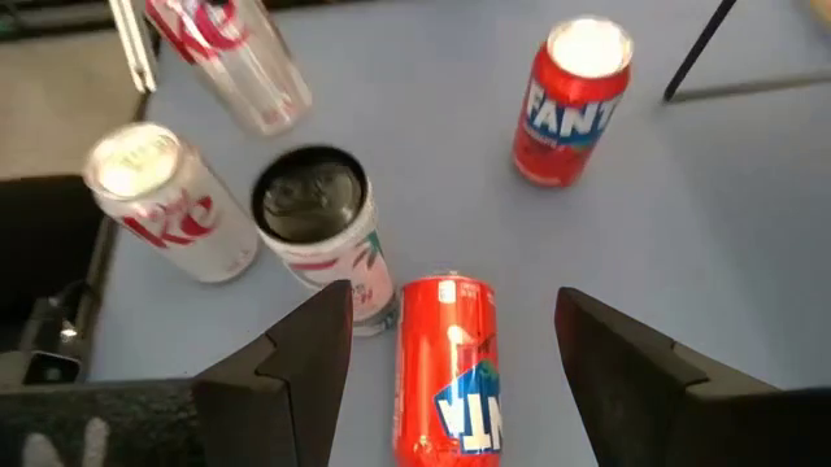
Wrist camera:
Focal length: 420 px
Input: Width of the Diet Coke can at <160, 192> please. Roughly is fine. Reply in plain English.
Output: A grasp on the Diet Coke can at <160, 192> requires a jaw opening of about 63 mm.
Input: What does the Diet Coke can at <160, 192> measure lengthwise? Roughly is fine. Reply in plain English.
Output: The span of the Diet Coke can at <160, 192> along its longest direction is 129 mm.
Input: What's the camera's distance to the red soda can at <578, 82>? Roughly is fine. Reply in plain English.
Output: The range from the camera to the red soda can at <578, 82> is 267 mm.
